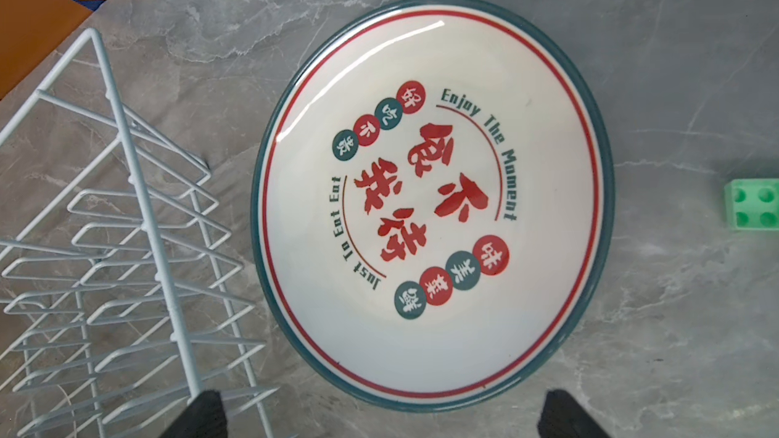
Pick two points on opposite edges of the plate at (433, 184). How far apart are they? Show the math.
Actual size: about 19.6 cm
Edges: (253, 204), (613, 204)
Size in the image = 613 - 253 = 360 px
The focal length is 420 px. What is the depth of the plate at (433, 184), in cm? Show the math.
Distance = focal length * actual size / size in the image = 420 * 19.6 / 360 = 22.9 cm
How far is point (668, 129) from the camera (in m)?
0.206
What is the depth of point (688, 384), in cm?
18.7
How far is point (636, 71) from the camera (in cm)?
21.7
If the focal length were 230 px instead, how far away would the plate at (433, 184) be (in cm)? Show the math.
Distance = focal length * actual size / size in the image = 230 * 19.6 / 360 = 12.5 cm
